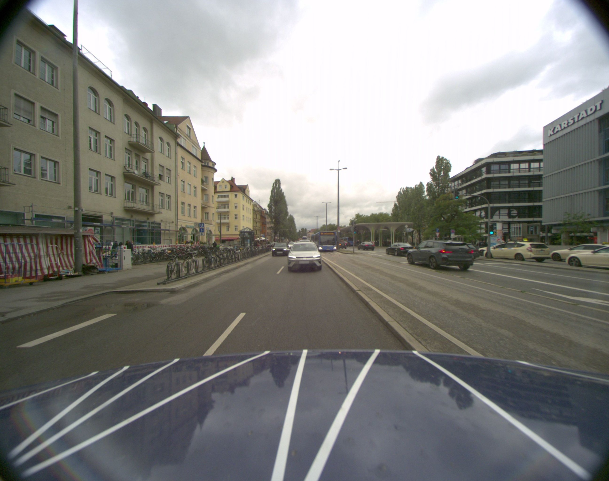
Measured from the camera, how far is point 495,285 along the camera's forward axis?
815 cm

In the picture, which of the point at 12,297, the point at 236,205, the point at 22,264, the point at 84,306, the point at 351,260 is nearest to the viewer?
the point at 84,306

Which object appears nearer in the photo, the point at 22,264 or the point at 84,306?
the point at 84,306

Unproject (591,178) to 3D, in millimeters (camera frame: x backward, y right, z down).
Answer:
(-28453, 38097, -8616)

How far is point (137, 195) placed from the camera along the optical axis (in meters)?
26.2

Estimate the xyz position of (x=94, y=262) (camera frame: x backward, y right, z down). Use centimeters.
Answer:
(-1072, -1061, 100)

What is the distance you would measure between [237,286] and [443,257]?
989 cm

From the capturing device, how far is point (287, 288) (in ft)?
25.3

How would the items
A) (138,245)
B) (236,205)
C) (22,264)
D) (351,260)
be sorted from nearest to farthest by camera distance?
(22,264), (351,260), (138,245), (236,205)

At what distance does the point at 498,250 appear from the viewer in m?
19.0

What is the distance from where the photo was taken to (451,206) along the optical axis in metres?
33.1

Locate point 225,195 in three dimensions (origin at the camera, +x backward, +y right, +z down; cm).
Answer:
(-7183, -2692, -1603)

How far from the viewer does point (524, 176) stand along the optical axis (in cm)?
5055

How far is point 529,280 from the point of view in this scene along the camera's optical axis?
9.47 metres

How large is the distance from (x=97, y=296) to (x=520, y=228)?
50.5 metres

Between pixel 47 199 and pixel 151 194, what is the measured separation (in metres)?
12.3

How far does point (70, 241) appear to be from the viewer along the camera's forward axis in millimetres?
9876

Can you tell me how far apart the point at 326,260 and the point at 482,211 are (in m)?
58.0

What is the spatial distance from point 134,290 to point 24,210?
54.6 feet

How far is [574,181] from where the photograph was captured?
30703 millimetres

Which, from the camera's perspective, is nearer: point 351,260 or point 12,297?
point 12,297

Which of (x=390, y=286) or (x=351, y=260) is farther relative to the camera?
(x=351, y=260)

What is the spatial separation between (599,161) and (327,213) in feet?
177
